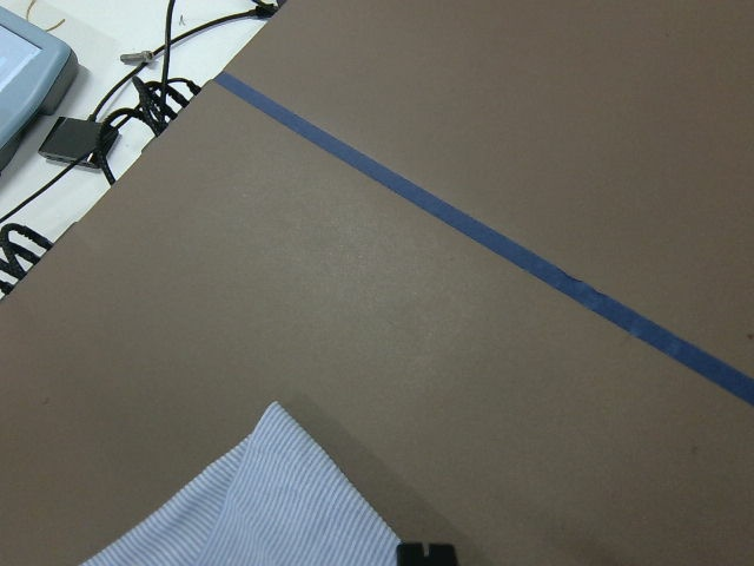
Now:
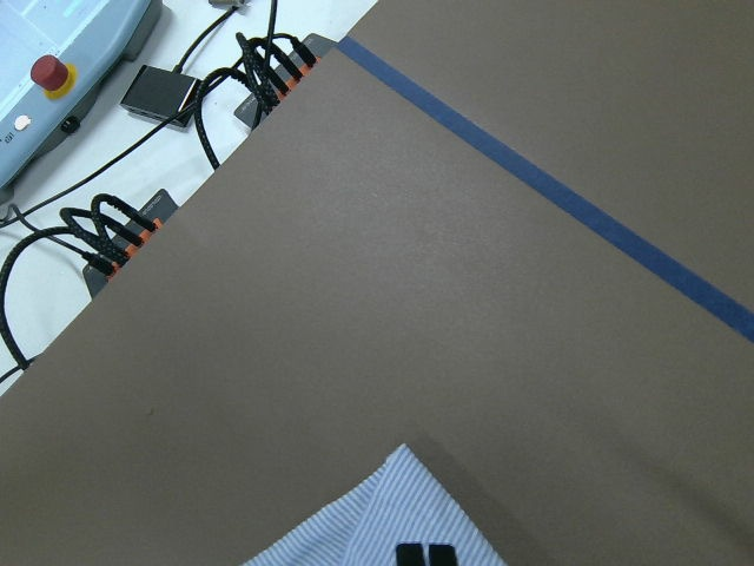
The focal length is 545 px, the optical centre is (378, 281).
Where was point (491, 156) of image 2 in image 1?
[340, 156]
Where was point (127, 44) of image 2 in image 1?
[44, 99]
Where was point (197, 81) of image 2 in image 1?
[104, 125]
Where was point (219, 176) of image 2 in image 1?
[113, 192]
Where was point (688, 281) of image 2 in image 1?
[493, 237]
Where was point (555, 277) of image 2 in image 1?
[391, 246]
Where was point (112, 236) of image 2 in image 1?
[23, 263]
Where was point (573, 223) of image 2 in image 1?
[404, 202]
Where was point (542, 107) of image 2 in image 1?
[380, 115]
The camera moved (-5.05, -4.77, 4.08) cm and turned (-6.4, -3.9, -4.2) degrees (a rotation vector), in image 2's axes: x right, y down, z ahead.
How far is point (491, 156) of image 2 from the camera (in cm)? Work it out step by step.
Match in image 1: (340, 156)
Lens distortion: small
Corrected for the turn = (340, 156) rotated by (6.4, 3.9, 4.2) degrees = (388, 89)
Parallax in x = 388 − 491 = -103 px
Pixels from centre = 388 − 378 = 10 px
Depth = (focal length × move right − pixels from centre × move ahead) / parallax = (545 × (-5.05) − 10 × 4.08) / (-103) = (-2752.25 − 40.8) / (-103) = -2793.05 / (-103) = 27.1 cm
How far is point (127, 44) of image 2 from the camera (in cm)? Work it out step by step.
Match in image 1: (44, 99)
Lens distortion: small
Corrected for the turn = (44, 99) rotated by (6.4, 3.9, 4.2) degrees = (95, 14)
Parallax in x = 95 − 127 = -32 px
Pixels from centre = 95 − 378 = -283 px
Depth = (focal length × move right − pixels from centre × move ahead) / parallax = (545 × (-5.05) − (-283) × 4.08) / (-32) = (-2752.25 − (-1154.64)) / (-32) = -1597.61 / (-32) = 49.9 cm
